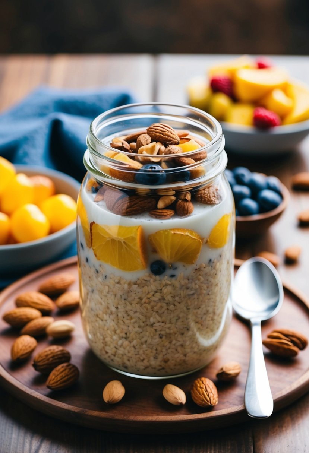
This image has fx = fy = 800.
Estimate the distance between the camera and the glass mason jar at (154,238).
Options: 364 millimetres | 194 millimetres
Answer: 364 millimetres
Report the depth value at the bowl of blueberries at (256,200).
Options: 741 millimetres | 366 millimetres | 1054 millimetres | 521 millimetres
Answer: 521 millimetres
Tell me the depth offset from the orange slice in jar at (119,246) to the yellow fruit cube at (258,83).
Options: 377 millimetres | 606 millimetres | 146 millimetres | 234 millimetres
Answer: 234 millimetres
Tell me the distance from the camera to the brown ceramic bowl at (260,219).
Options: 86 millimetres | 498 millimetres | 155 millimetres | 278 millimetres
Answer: 498 millimetres
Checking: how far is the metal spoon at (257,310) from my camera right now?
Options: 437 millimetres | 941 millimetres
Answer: 437 millimetres
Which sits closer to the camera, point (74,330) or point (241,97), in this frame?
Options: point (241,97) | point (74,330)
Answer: point (74,330)
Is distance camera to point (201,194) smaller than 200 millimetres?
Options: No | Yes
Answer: No
